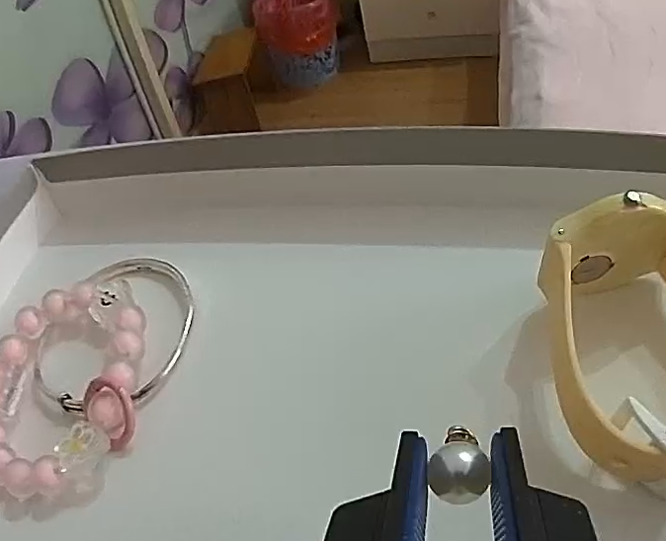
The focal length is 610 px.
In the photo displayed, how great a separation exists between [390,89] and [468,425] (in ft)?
5.517

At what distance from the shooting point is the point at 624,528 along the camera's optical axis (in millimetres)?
128

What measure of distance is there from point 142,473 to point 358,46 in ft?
6.370

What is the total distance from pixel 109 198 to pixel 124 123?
1.292 m

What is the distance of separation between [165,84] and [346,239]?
58.77 inches

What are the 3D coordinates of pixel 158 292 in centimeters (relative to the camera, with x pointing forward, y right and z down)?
(22.6, -6.7, 0.8)

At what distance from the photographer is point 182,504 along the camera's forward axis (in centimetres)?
16.4

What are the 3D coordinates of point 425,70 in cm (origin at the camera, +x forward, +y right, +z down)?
(177.2, 26.3, -60.9)

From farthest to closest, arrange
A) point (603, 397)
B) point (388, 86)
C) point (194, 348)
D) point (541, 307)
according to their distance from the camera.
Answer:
1. point (388, 86)
2. point (194, 348)
3. point (541, 307)
4. point (603, 397)

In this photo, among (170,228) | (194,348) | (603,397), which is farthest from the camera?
(170,228)

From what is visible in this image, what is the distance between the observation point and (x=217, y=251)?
23.4 centimetres

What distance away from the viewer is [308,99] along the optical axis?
1.792m

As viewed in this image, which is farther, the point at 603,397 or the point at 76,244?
the point at 76,244

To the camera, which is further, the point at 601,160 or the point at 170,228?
the point at 170,228

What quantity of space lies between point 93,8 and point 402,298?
1375 millimetres

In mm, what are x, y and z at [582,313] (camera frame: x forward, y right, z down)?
(176, 76, 13)

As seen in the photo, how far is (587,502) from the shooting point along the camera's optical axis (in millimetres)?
136

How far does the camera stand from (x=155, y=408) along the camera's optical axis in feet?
0.624

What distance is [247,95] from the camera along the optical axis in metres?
1.601

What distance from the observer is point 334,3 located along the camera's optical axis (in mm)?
1746

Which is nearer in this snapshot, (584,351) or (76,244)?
(584,351)

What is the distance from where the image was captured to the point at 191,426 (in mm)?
182
